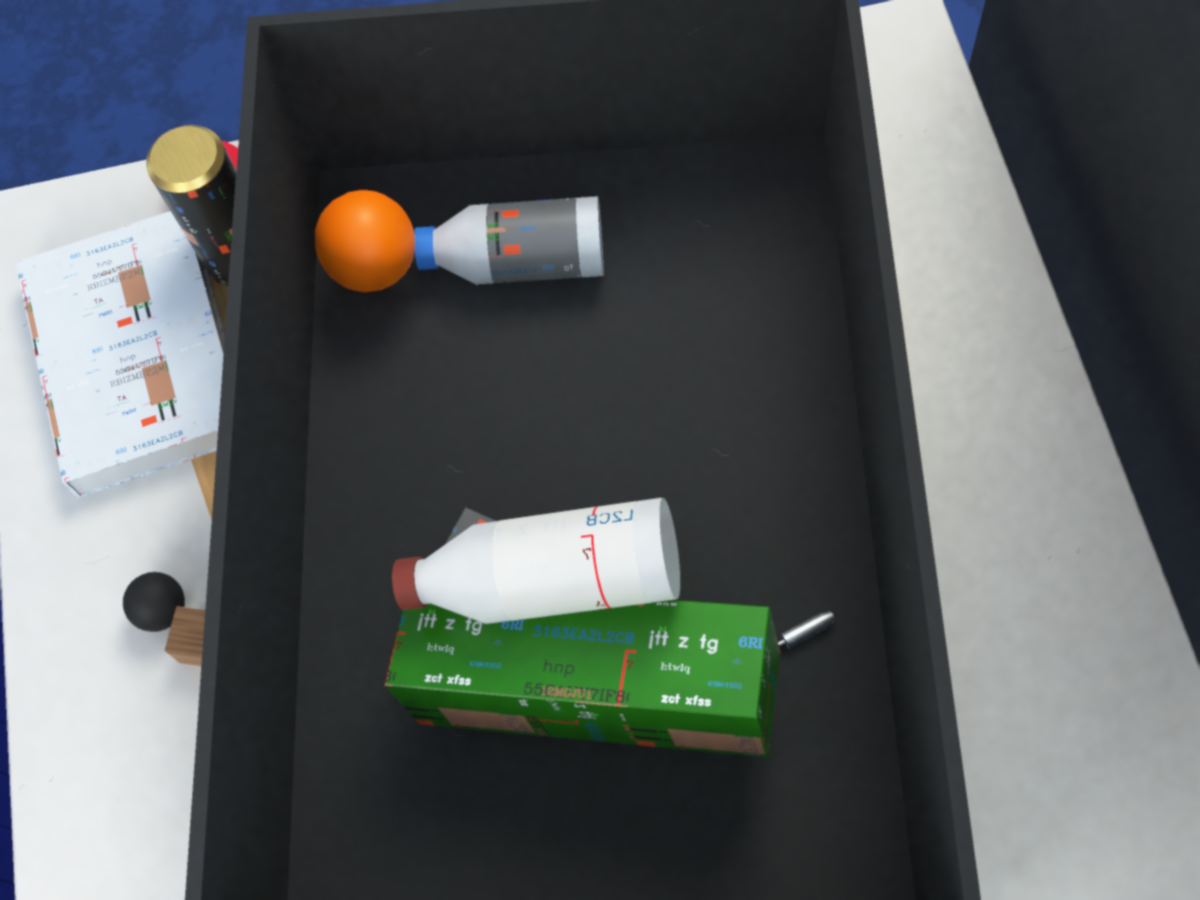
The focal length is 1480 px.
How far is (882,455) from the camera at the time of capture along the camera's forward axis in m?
0.913

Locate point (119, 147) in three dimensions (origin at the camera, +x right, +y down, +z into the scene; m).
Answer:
(-0.739, -0.465, 2.278)

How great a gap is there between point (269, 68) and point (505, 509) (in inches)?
13.25

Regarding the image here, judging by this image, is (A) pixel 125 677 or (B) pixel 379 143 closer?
(A) pixel 125 677

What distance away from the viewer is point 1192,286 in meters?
0.940

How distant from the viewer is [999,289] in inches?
41.46

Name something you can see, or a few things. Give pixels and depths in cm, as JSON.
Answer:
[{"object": "box", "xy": [597, 674], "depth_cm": 84.7}, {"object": "bottle", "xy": [549, 564], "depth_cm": 82.3}]

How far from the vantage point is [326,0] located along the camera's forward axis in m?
2.366

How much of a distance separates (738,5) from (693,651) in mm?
430

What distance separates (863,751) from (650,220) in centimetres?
41.4

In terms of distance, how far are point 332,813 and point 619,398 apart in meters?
0.338

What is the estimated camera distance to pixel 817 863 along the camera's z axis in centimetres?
90.2

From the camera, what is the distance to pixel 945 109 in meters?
1.116

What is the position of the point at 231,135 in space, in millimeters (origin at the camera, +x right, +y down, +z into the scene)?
(-566, -483, 2273)

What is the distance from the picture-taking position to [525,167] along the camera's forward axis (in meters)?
1.117

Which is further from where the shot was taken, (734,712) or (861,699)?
(861,699)

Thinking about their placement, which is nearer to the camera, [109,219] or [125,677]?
[125,677]

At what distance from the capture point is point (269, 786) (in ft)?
2.921
